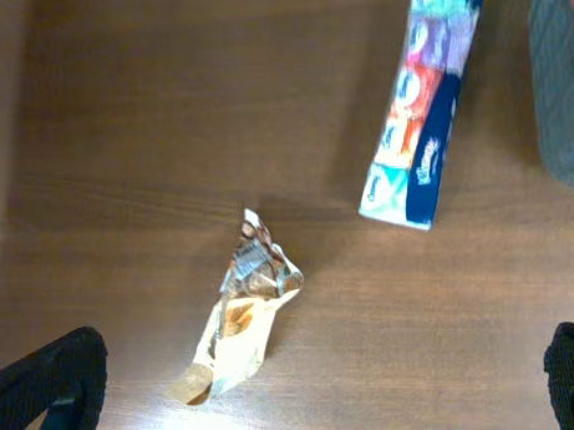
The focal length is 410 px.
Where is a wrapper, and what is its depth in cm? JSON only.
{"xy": [262, 284], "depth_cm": 40.3}
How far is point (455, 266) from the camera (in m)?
0.43
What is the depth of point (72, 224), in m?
0.53
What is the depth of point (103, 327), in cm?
49.7
